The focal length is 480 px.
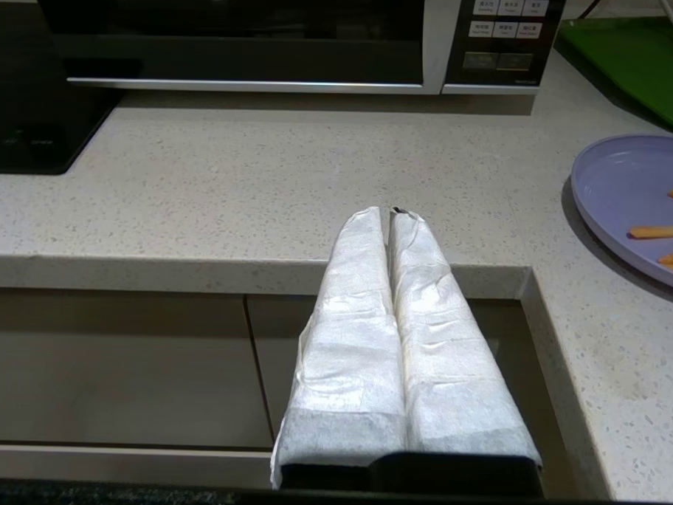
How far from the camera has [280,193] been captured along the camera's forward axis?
38.5 cm

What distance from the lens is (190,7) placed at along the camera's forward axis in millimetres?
428

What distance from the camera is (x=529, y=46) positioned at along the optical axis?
437 millimetres

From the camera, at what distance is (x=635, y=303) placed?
12.49 inches

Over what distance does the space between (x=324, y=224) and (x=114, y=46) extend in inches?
11.25

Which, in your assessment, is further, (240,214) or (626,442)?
(240,214)

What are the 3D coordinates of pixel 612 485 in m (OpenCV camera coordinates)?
(0.141, 0.119, 0.240)

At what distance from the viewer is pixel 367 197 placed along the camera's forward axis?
0.380 m

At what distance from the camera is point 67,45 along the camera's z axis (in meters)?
0.457

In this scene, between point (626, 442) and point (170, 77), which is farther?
point (170, 77)

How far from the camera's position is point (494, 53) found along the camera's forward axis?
1.453 ft

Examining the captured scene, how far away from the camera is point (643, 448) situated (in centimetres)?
25.3

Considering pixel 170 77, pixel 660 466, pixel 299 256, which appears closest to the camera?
pixel 660 466

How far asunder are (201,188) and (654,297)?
34.5cm

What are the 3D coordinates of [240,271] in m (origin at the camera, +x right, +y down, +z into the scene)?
(-0.068, 0.014, 0.344)

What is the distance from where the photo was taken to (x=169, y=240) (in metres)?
0.352

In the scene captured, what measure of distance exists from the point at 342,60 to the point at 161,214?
8.87 inches

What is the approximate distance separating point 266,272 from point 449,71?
271 millimetres

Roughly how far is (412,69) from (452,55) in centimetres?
3.9

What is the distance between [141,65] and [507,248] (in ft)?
1.257

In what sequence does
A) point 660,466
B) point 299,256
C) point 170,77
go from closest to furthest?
point 660,466 → point 299,256 → point 170,77

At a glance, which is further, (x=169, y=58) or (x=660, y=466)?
(x=169, y=58)

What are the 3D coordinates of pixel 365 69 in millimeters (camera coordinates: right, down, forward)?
(28, -177, 460)
